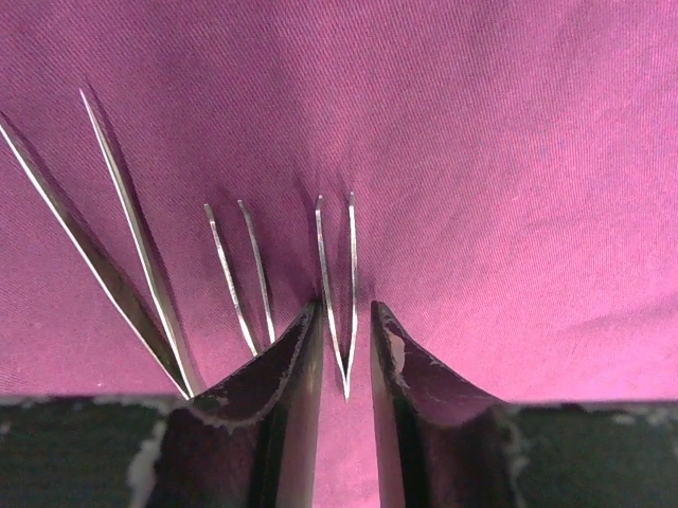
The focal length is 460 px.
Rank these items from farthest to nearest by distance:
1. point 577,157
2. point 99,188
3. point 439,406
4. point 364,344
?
point 364,344
point 577,157
point 99,188
point 439,406

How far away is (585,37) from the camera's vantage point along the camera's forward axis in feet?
0.347

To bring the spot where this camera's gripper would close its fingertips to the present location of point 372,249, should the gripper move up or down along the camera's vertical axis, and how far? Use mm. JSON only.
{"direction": "up", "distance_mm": 20}

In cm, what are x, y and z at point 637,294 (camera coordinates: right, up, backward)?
(12.0, -1.6, -18.0)

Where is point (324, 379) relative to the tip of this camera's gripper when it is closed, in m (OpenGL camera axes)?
(-0.007, -0.029, -0.025)

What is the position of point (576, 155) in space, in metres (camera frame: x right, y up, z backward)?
(0.068, 0.028, -0.128)

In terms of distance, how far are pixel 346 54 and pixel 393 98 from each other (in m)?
0.015

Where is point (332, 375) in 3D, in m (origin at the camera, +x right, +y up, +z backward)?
(-0.003, -0.046, -0.173)

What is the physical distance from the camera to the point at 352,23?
0.309ft

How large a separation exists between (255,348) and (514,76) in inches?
4.34

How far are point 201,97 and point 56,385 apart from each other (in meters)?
0.109

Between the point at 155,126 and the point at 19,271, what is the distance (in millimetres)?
55

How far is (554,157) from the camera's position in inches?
5.00

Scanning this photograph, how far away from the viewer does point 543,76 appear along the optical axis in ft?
0.362

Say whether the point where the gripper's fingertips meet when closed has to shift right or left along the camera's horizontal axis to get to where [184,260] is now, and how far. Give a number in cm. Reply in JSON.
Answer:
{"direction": "left", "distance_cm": 4.4}

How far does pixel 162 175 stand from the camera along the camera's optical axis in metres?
0.107

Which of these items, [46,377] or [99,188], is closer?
[99,188]

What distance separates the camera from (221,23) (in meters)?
0.090

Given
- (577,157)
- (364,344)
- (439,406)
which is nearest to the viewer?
(439,406)

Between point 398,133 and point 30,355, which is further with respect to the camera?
point 30,355

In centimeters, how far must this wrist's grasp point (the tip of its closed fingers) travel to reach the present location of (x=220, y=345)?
4.2

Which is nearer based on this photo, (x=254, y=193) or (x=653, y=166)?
(x=254, y=193)

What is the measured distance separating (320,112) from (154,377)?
0.105 meters

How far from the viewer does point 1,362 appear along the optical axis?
0.136 meters

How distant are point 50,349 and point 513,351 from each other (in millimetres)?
167

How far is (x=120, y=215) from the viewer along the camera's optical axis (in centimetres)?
11.3

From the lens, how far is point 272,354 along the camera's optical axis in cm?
10.0
